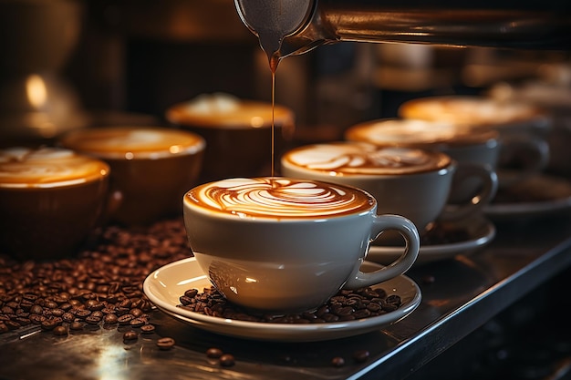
Question: Please estimate the real-world length of the cup of cappuccino @ (287, 241), taking its longest visible dimension. I need it in inches. Answer in JSON.
Answer: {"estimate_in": 4.7}

Question: What does the stream of coffee measure lengthwise, in inches? Answer in JSON.
Answer: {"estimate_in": 2.8}

Question: I need the length of the milk foam swirl @ (279, 199). I need it in inches. Answer in JSON.
Answer: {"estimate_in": 4.0}

